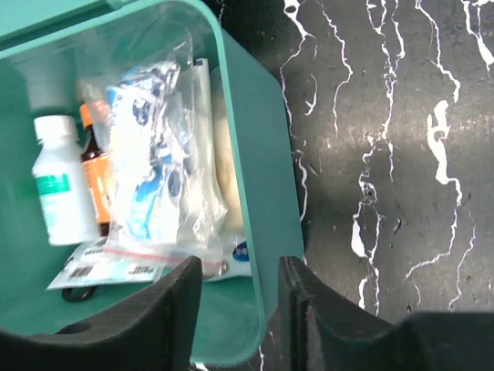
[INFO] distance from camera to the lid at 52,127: 27.1 cm.
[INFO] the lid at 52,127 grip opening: 1.7 cm.
